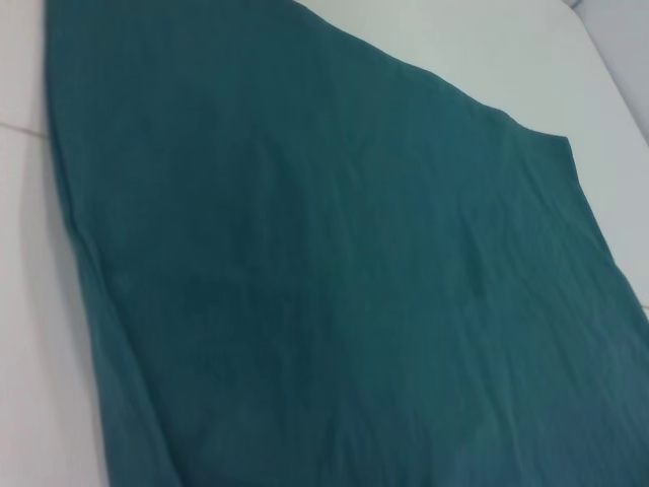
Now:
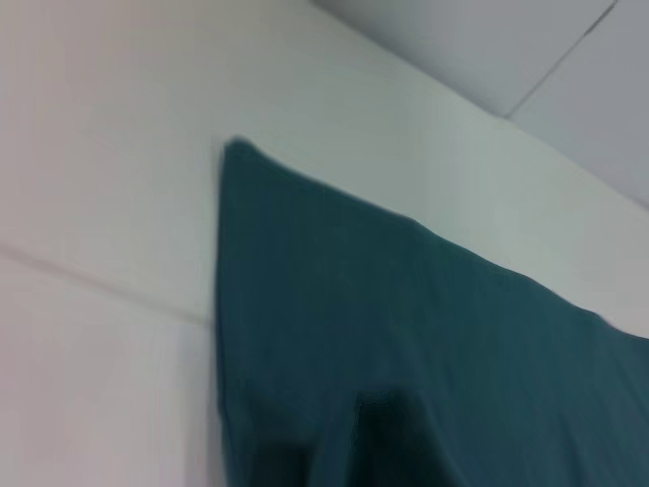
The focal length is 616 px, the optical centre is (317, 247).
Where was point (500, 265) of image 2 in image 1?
[405, 60]
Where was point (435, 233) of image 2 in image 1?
[333, 23]
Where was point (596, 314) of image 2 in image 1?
[503, 111]
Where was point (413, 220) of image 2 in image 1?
[306, 6]
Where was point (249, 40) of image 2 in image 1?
out of view
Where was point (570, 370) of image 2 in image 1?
[472, 171]
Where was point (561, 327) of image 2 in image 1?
[466, 126]
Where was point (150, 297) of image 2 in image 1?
out of view
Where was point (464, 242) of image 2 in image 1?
[367, 35]
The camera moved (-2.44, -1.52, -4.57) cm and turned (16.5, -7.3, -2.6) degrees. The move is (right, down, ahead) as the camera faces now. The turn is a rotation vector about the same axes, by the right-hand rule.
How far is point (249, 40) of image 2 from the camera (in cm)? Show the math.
In image 1: out of view, so can't triangulate
Estimated depth ≈ 59.8 cm
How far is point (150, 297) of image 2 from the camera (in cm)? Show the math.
In image 1: out of view, so can't triangulate
Estimated depth ≈ 32.3 cm
